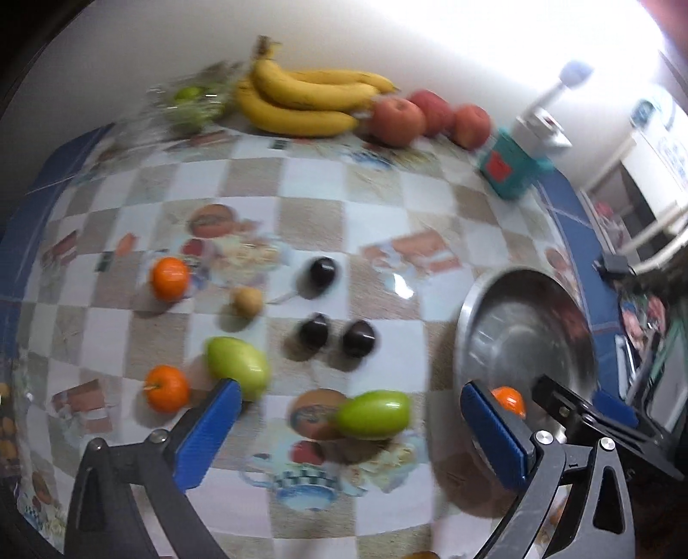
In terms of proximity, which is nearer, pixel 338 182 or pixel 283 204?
pixel 283 204

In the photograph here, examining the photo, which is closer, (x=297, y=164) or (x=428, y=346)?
(x=428, y=346)

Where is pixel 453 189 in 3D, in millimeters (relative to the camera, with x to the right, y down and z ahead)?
(134, -143, 296)

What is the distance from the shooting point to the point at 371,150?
29.5 centimetres

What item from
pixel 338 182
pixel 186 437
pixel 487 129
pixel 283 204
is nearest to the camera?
pixel 186 437

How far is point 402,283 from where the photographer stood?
0.236m

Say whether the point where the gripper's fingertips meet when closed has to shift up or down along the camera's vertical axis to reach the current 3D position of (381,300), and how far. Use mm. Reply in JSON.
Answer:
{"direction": "up", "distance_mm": 36}

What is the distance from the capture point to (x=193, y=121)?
242 millimetres

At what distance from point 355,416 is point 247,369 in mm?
77

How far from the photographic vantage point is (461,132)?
322 mm

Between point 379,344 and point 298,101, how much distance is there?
11.45 inches

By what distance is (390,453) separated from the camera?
0.183m

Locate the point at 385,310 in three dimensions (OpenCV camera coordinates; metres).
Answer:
(0.032, 0.007, 0.224)

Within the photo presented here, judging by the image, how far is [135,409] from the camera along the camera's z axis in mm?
154

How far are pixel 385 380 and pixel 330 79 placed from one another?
1.199ft

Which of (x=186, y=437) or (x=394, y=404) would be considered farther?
(x=394, y=404)

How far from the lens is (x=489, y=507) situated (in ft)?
0.558

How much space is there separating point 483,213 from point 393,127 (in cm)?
15.7

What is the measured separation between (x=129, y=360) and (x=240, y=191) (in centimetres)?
19.7

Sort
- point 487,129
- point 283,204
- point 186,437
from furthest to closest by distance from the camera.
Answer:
point 487,129
point 283,204
point 186,437

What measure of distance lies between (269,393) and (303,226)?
151mm

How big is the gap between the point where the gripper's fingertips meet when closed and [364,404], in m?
0.048

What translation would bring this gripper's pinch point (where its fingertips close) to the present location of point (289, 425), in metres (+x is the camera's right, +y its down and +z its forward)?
(-0.044, 0.057, 0.048)

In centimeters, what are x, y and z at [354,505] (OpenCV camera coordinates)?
(0.4, 15.9, 16.2)

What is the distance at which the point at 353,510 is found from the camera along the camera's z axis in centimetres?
16.0

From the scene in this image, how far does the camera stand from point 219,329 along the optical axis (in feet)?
0.636

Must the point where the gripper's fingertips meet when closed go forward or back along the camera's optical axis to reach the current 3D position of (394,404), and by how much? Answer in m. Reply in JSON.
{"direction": "forward", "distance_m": 0.035}
